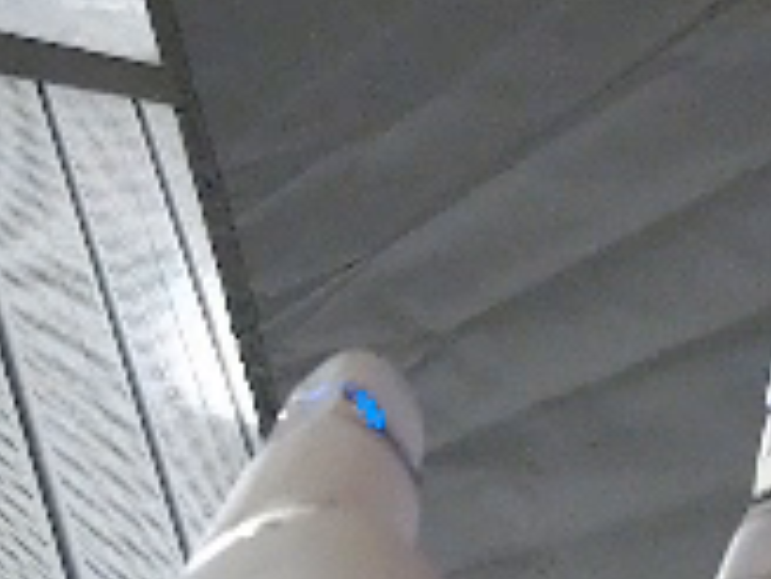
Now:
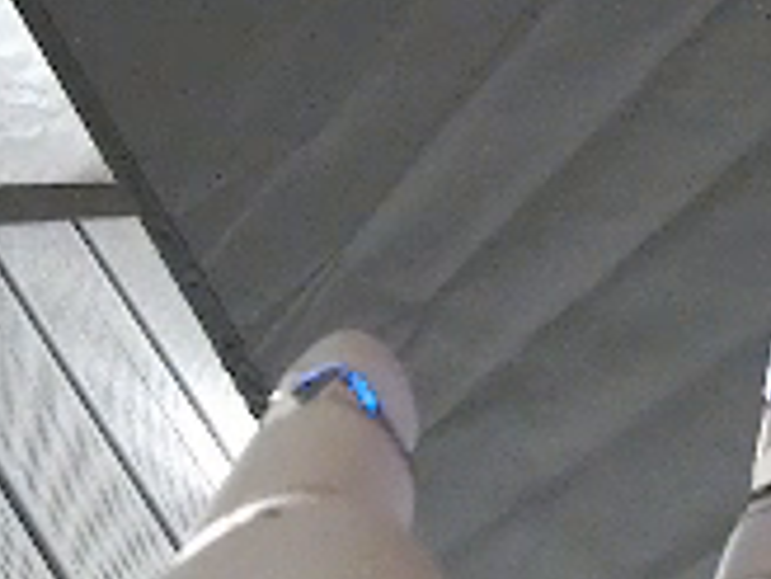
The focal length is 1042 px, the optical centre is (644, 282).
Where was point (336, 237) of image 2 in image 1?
[371, 241]
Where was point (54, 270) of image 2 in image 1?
[102, 144]
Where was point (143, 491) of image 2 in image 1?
[135, 386]
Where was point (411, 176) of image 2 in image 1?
[458, 207]
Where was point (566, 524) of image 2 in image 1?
out of view
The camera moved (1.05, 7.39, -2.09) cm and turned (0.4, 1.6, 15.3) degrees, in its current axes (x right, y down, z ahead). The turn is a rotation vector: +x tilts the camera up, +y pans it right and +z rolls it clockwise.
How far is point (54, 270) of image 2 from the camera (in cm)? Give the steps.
Same point in image 1: (102, 144)
Lens distortion: small, but non-square pixels can throw off triangulation
Estimated depth ≈ 185.5 cm
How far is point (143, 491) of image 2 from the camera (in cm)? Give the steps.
Same point in image 1: (135, 386)
Lens distortion: small, but non-square pixels can throw off triangulation
Estimated depth ≈ 171.9 cm
